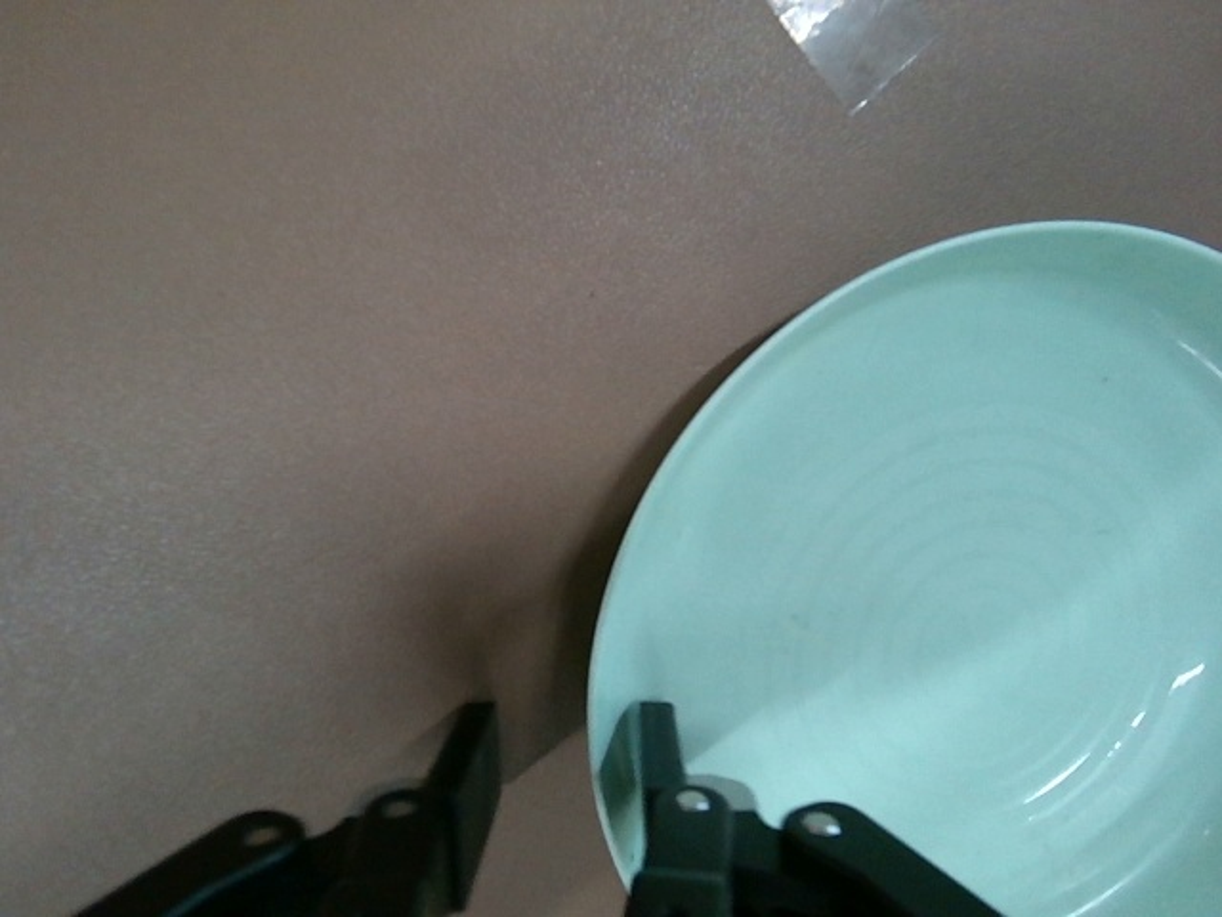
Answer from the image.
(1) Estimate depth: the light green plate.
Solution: roughly 15.8 centimeters
